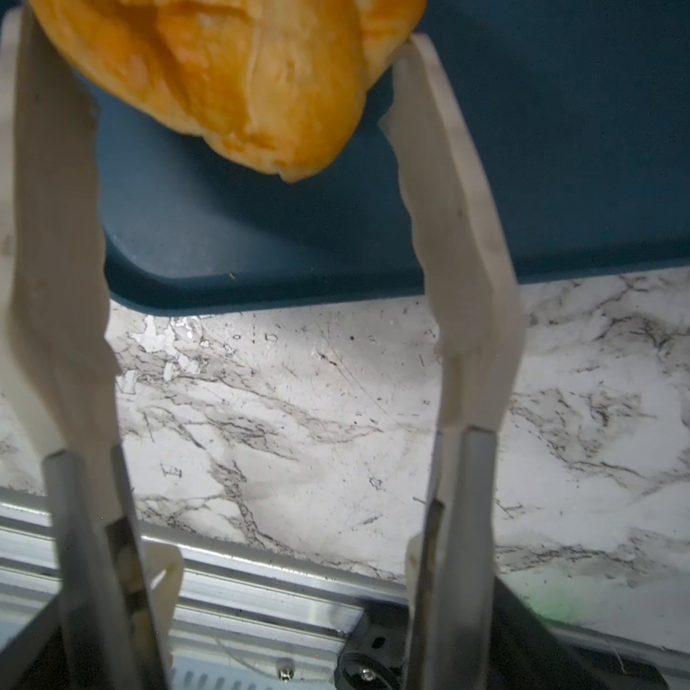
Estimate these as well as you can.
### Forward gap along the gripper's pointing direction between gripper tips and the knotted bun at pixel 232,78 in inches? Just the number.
1.3

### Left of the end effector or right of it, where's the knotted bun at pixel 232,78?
left

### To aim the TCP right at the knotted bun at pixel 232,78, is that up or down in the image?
up

